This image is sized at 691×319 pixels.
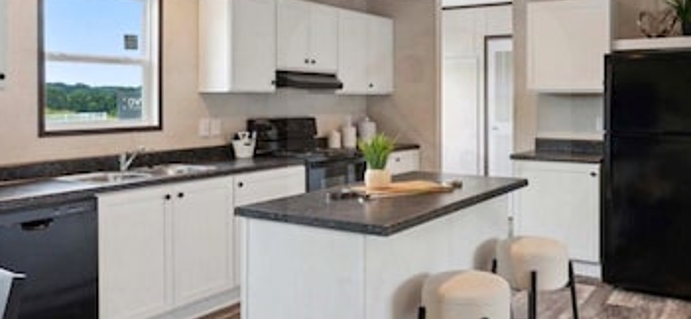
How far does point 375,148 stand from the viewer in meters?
2.90

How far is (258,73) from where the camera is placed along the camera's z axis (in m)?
4.63

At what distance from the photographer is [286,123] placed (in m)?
5.10

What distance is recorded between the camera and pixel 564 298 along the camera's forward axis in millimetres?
4103

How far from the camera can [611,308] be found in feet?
12.7

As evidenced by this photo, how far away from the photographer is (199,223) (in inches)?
152

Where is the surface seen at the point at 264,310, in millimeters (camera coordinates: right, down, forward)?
(-285, 543, 2543)

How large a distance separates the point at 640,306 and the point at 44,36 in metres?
3.62

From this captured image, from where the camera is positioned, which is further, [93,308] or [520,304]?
[520,304]

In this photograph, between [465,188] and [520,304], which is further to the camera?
[520,304]

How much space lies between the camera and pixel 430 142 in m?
5.82

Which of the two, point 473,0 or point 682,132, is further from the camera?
point 473,0

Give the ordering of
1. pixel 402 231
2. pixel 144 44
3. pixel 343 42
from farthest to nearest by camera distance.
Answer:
pixel 343 42
pixel 144 44
pixel 402 231

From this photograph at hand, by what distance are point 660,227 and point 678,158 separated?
441 millimetres

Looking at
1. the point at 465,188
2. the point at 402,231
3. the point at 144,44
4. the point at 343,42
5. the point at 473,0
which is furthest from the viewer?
the point at 473,0

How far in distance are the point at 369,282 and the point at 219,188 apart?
1873 millimetres

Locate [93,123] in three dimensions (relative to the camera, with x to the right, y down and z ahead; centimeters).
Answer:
(-140, -21, 404)

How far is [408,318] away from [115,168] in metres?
2.21

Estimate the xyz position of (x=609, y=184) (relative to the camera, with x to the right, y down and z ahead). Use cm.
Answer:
(167, 16, 417)

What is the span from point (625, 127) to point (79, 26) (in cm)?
323

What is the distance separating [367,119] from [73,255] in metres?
3.30

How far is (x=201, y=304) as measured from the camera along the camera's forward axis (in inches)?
159

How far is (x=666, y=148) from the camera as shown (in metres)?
3.92
